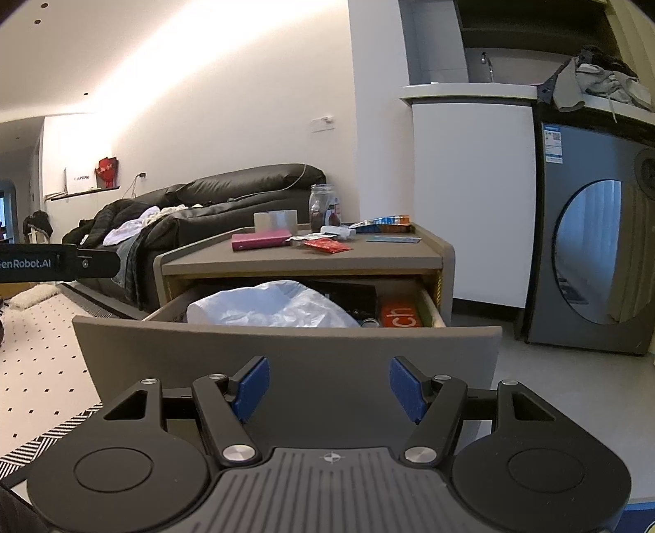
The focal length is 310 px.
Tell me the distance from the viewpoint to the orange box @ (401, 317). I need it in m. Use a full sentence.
The range from the camera to the orange box @ (401, 317) is 0.403m.
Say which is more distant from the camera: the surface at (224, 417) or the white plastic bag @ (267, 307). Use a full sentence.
In terms of distance to the camera, between the surface at (224, 417) and the white plastic bag @ (267, 307) the larger belongs to the white plastic bag @ (267, 307).
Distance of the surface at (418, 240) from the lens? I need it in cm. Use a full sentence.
The distance between the lens and the surface at (418, 240) is 51.4cm.
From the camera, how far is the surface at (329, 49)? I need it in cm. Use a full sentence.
The depth of the surface at (329, 49) is 166.1cm.
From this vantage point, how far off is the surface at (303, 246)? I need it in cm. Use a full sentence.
The surface at (303, 246) appears at a camera distance of 49.5cm.
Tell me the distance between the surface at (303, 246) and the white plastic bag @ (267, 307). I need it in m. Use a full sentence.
The 3D distance between the surface at (303, 246) and the white plastic bag @ (267, 307) comes to 0.191m.
